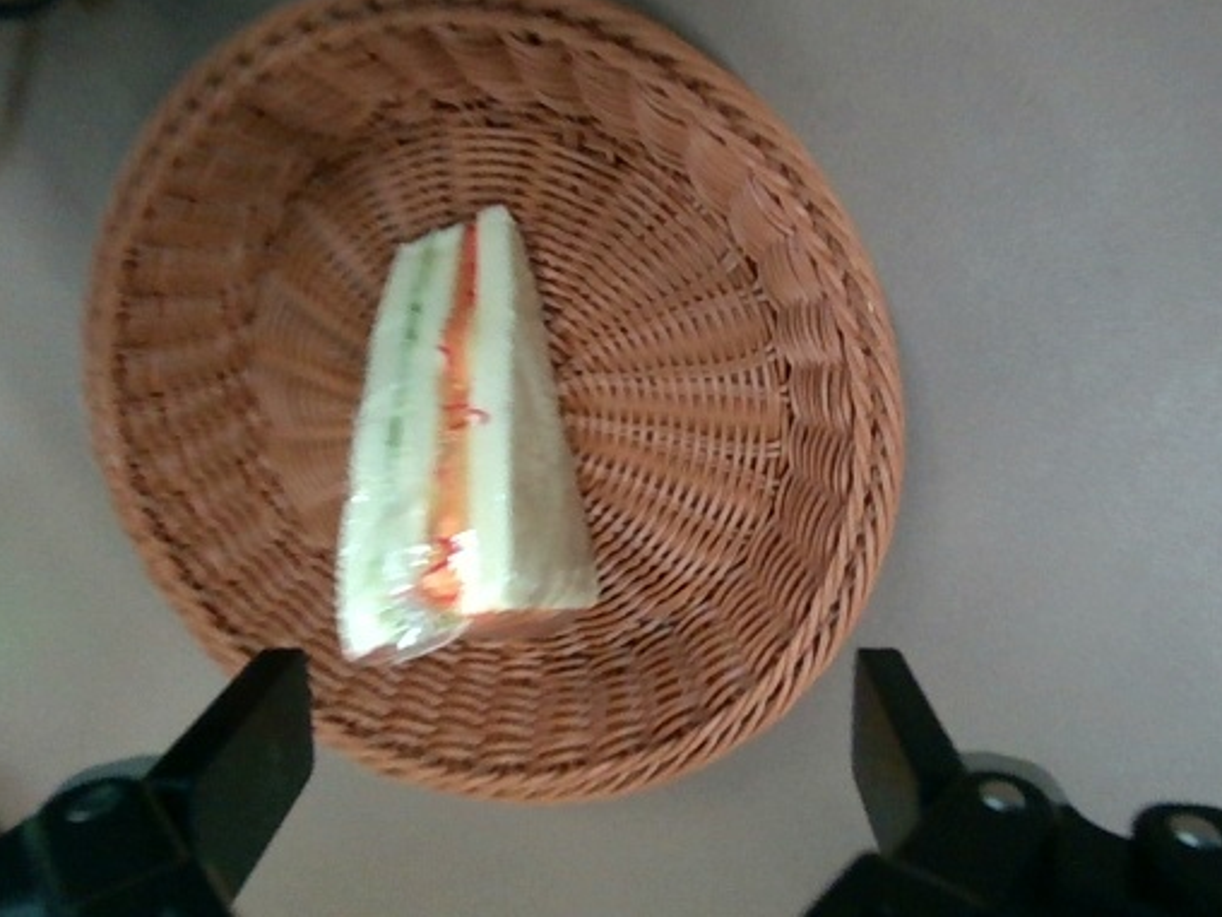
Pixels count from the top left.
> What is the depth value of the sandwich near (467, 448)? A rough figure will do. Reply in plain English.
Estimated at 10 inches.
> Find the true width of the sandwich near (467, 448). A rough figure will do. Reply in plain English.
Looks like 3 inches.
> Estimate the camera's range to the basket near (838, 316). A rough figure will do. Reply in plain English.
11 inches.
